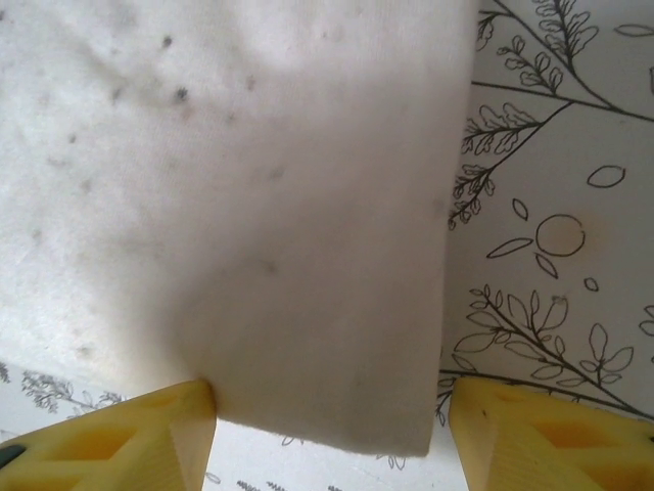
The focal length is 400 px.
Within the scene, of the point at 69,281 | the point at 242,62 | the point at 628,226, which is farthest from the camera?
the point at 69,281

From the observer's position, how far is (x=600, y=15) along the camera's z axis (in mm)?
73

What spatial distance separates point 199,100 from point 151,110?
0.01m

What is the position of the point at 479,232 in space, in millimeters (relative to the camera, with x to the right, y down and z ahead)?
(32, -3, 86)

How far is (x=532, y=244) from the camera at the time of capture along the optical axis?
8.3 centimetres

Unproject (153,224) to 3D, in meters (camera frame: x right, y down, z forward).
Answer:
(-0.049, -0.006, 0.110)

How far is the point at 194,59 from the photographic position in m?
0.10

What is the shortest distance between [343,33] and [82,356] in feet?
0.39

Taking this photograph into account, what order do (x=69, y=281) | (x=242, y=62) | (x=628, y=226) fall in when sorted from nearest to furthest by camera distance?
(x=628, y=226), (x=242, y=62), (x=69, y=281)

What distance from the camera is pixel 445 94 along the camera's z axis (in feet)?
0.28

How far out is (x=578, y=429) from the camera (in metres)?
0.07

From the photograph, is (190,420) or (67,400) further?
(67,400)

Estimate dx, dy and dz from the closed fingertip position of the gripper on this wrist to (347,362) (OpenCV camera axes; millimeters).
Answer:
(3, -7, 5)

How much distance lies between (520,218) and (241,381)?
0.257 ft

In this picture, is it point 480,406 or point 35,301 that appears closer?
point 480,406

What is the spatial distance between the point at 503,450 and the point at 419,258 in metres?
0.04

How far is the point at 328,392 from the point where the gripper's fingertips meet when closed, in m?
0.007

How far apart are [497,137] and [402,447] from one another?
0.07 meters

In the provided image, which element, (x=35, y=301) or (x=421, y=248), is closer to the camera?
(x=421, y=248)

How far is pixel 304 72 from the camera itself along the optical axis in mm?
93

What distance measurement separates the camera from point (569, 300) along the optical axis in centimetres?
8.2

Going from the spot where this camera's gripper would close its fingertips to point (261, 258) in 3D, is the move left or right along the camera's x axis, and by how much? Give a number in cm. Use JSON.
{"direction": "left", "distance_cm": 1.9}

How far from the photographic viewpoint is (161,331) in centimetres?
11.1

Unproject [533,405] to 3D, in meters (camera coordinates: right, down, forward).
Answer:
(0.038, 0.030, 0.074)

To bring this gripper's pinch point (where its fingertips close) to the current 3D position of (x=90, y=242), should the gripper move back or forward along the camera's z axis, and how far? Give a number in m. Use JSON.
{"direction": "forward", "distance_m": 0.024}

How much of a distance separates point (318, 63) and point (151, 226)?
6.2 centimetres

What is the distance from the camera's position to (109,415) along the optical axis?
0.07 m
